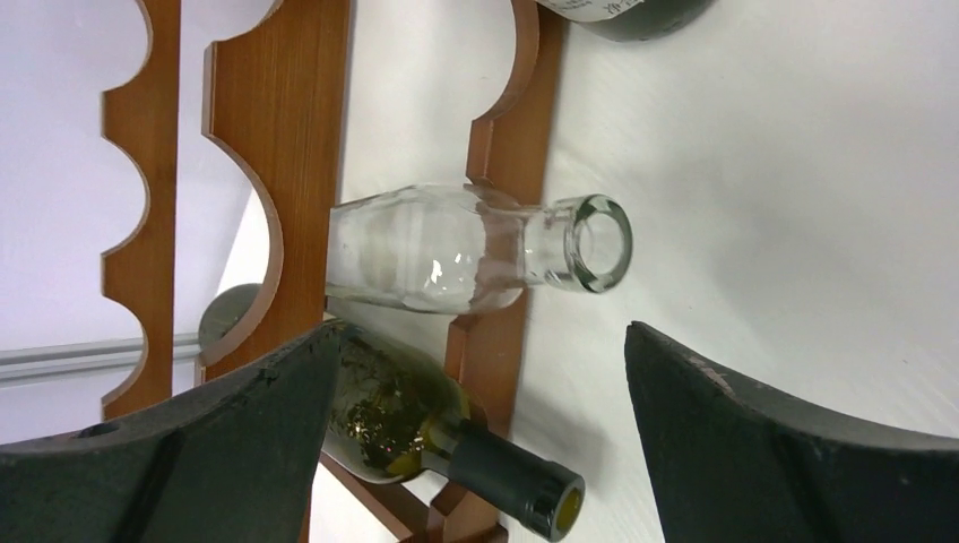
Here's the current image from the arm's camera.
end effector lateral offset to the dark green wine bottle at (664, 22) (cm)	right by 7.0
sideways offset of the wine rack at (274, 85) from fingertips (cm)	left by 6.2
the wine rack at (274, 85) approach depth from the jaw tips (cm)	5.6
